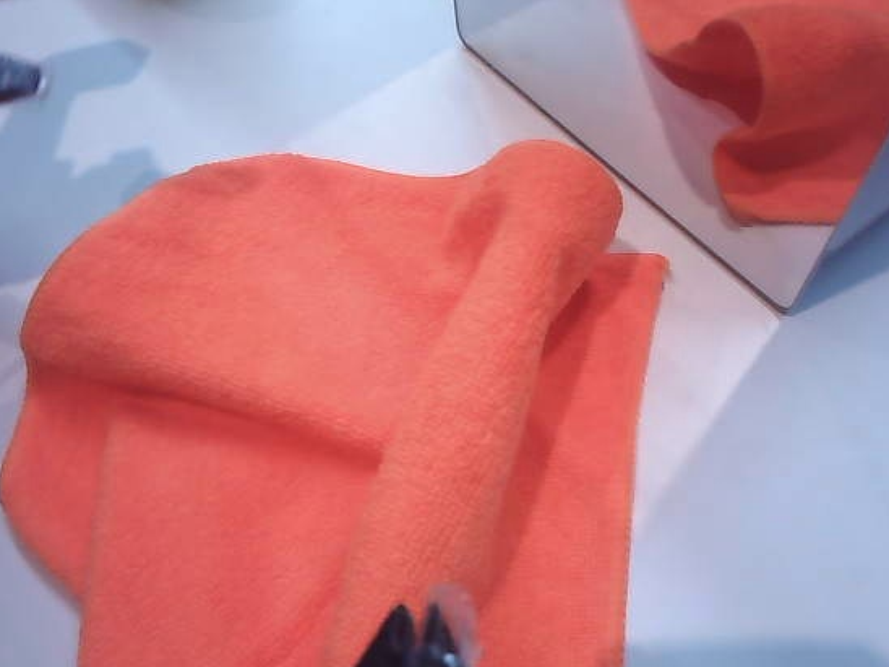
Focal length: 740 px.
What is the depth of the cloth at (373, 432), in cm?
26.0
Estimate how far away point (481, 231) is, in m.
0.256
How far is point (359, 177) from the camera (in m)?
0.307
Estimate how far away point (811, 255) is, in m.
0.231
